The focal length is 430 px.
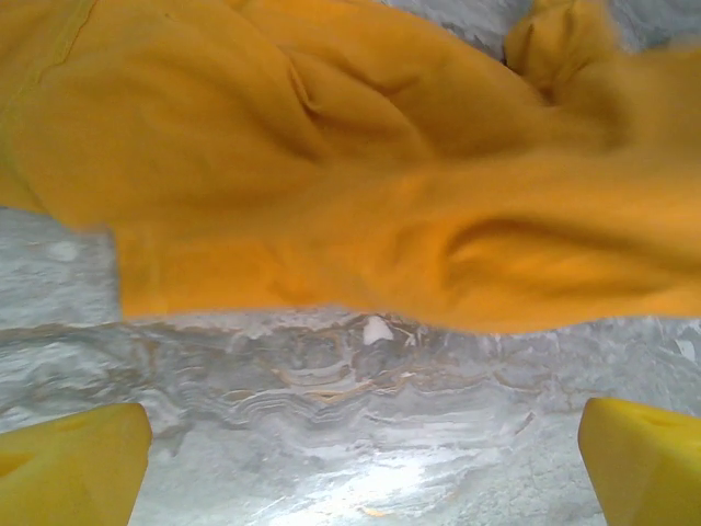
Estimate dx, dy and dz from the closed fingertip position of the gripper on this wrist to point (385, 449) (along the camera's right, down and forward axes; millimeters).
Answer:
(17, 83, 179)

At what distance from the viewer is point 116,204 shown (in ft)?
0.704

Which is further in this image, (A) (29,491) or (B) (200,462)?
(B) (200,462)

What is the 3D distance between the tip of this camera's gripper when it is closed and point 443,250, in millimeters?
157

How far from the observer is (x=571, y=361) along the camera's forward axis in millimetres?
356

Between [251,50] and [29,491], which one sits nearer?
[29,491]

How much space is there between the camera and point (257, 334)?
0.245 m

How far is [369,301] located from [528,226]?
3.81 inches

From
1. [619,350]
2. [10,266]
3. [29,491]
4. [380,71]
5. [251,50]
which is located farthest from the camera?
[619,350]

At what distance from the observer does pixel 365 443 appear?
0.875 ft

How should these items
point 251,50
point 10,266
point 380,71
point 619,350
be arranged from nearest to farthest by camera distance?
point 10,266
point 251,50
point 380,71
point 619,350

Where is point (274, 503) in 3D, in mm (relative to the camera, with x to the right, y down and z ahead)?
(-46, 134, 239)

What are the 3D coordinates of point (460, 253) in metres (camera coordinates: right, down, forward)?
(0.058, -0.006, 0.239)

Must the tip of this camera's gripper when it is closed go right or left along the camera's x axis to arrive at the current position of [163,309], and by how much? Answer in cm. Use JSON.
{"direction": "left", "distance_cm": 10.0}

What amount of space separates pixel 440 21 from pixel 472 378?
0.275 m

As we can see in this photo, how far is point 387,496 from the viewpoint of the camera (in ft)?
0.884

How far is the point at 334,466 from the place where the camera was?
256 mm

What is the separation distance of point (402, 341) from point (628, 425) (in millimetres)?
211

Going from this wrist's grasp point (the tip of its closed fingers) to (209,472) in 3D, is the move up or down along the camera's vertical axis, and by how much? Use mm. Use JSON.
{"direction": "down", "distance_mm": 76}

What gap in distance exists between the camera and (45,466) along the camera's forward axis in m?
0.066

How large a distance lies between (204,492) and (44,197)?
0.547ft

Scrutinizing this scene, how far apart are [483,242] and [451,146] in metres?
0.086

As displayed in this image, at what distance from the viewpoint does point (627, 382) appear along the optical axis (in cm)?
38.6

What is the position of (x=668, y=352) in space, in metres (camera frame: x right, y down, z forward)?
(0.309, 0.088, 0.420)

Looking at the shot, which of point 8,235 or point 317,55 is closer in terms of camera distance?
point 8,235

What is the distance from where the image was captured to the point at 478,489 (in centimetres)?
30.0

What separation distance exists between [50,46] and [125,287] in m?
0.122
